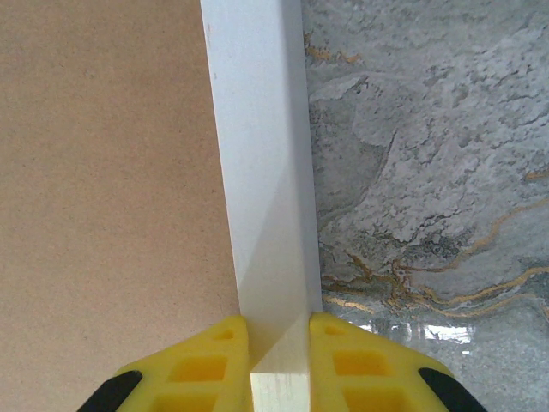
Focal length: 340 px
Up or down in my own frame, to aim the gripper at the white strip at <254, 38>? up
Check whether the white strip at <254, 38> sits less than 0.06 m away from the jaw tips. no
